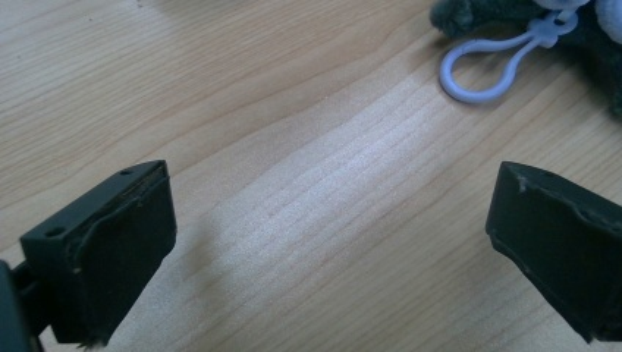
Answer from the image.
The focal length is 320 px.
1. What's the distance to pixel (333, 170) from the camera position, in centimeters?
11.9
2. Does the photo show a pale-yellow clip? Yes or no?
no
